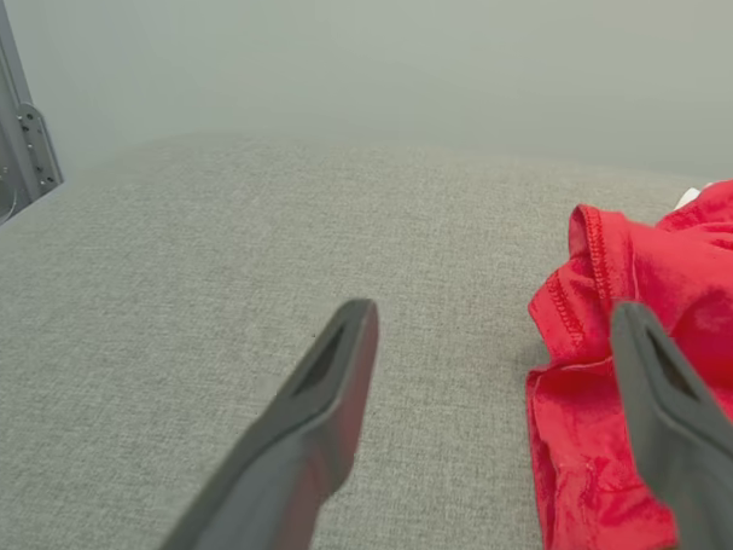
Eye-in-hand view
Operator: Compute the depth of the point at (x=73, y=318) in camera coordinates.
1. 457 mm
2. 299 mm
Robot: 2
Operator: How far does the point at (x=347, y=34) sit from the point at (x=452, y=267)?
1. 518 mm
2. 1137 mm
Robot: 1
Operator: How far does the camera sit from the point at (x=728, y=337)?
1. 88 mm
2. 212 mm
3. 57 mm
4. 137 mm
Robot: 2
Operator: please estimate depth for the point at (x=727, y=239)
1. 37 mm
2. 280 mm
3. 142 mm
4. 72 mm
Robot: 2
